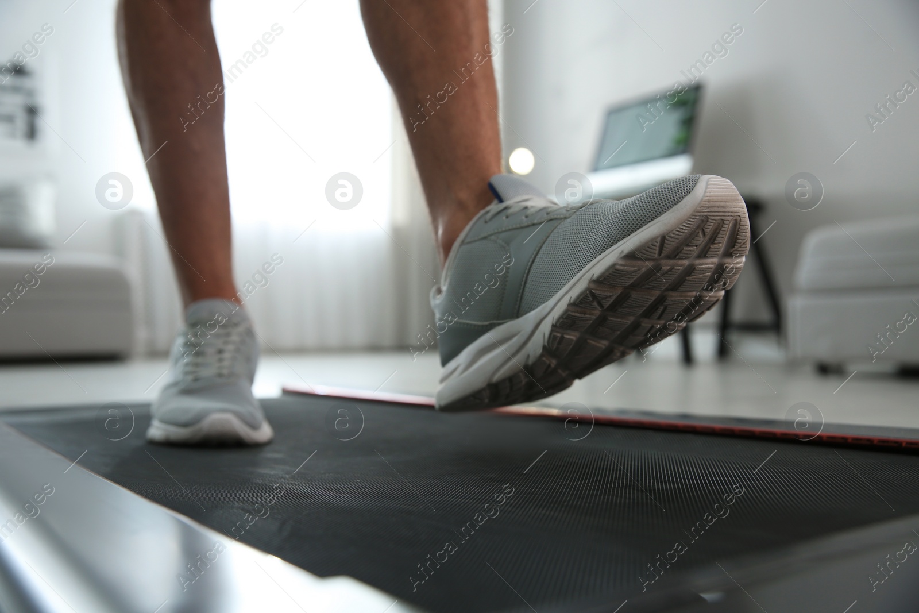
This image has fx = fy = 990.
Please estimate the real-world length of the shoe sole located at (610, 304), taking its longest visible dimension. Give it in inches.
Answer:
10.4
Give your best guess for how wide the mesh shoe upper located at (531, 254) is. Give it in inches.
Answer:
4.2
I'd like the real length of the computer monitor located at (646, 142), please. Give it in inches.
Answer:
17.6
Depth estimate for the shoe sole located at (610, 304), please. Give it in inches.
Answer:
28.2
